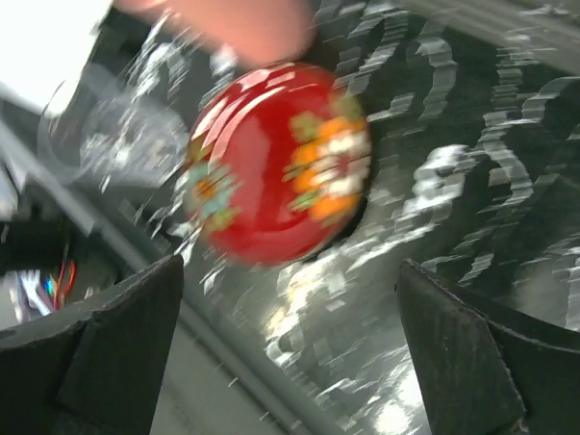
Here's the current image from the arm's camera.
- How far apart are the point at x=497, y=60 and the point at x=558, y=424 in real space, point to point in inches?
- 9.8 in
- i need the depth for the point at x=67, y=404
(in inches)
- 2.9 in
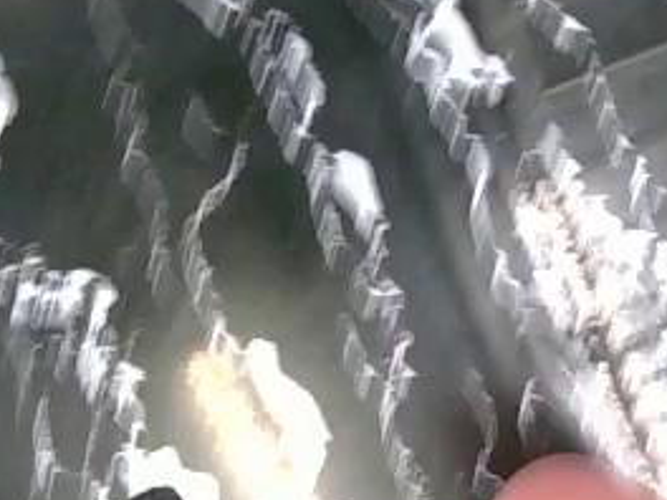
- How far apart are the point at x=274, y=102 and the point at x=39, y=104 in real space, point to point in inches?
- 3.0 in
- i need the depth for the point at x=39, y=104
(in inches)
- 14.0 in
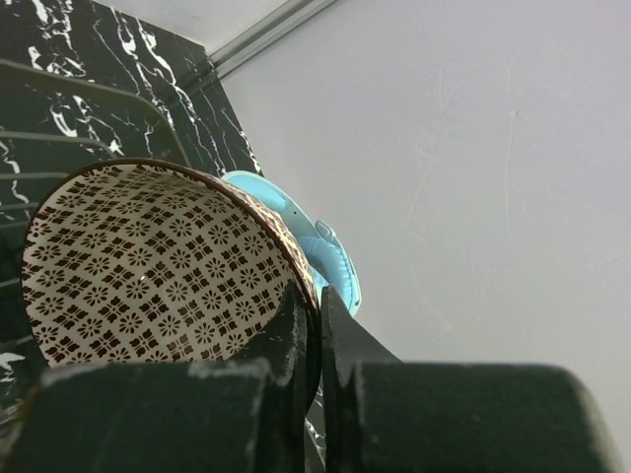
- How far apart are the point at x=255, y=176 and the point at x=353, y=321 in real space, point to point in inches?
- 13.8 in
- i need the depth for the point at x=255, y=176
(in inches)
- 17.0 in
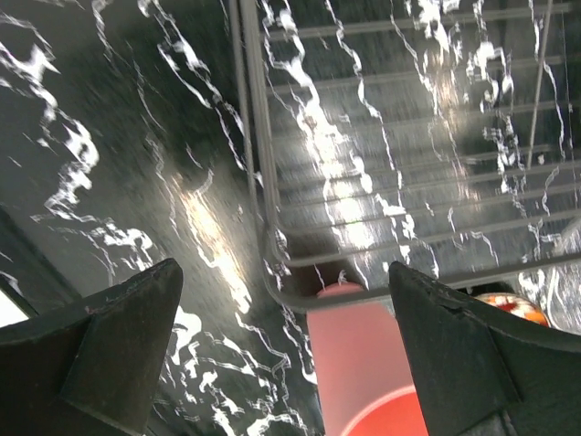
- How far apart are the point at x=280, y=27 and the point at x=503, y=226 in real space, point to point in inches?
- 9.6 in
- i need the depth for the point at x=264, y=69
(in inches)
- 9.3 in
